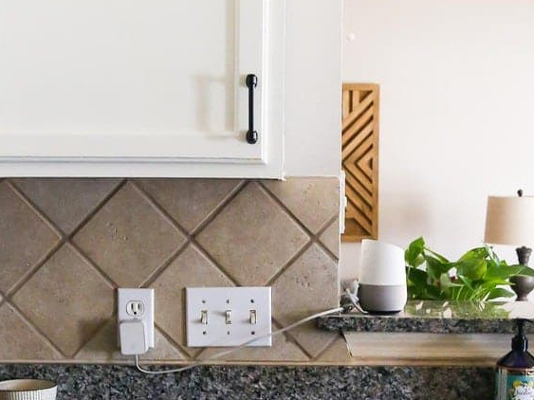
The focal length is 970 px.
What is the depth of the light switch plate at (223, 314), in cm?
190.0
